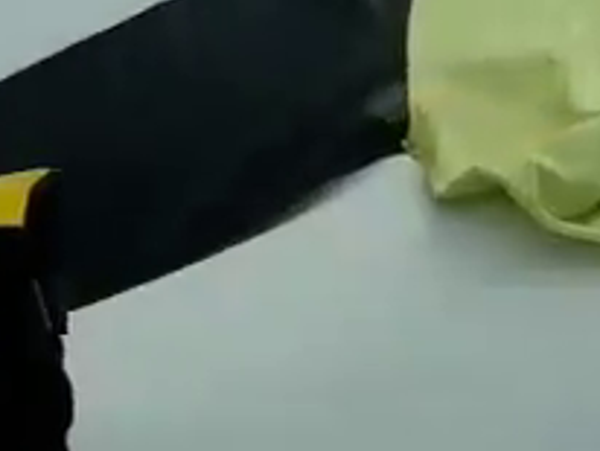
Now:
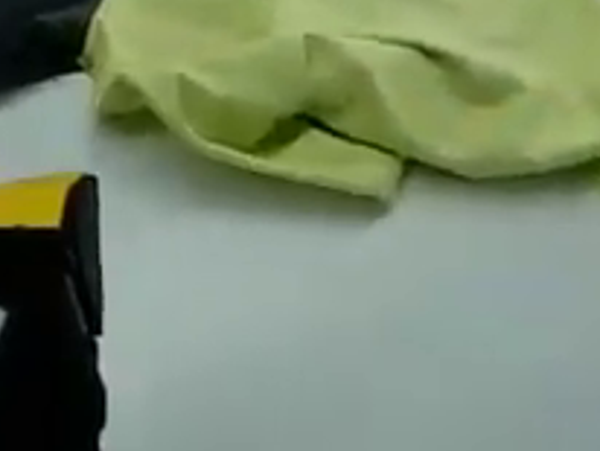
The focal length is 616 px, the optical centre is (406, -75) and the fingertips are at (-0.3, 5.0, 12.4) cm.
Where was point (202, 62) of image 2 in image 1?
[544, 145]
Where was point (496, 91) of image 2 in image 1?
out of view
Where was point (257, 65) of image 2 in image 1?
[590, 143]
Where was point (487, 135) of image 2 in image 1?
out of view
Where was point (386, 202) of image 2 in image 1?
out of view
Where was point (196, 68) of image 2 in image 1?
[541, 151]
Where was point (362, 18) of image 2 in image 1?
out of view
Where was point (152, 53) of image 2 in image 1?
[479, 133]
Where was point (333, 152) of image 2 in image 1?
out of view
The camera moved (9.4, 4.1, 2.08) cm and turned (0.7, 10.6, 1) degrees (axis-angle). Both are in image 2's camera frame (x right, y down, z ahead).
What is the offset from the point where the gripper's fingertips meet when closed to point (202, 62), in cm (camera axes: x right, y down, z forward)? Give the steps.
Same point in image 1: (544, 145)
Lens distortion: too large to triangulate
Estimated depth ~ 23.5 cm
Right of the camera ~ -8.3 cm
Down from the camera ~ 5.5 cm
Offset = (right, down, depth) - fingertips = (-8.3, 5.5, 23.5) - (-0.3, 5.0, 12.4) = (-8.0, 0.5, 11.1) cm
Would the fingertips close on that exact spot? no
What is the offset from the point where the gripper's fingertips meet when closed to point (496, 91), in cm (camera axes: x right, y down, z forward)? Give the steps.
Same point in image 1: out of view, so can't triangulate
Estimated depth ~ 27.4 cm
Right of the camera ~ 4.1 cm
Down from the camera ~ 7.6 cm
Offset = (right, down, depth) - fingertips = (4.1, 7.6, 27.4) - (-0.3, 5.0, 12.4) = (4.4, 2.6, 15.0) cm
Would the fingertips close on that exact spot? no
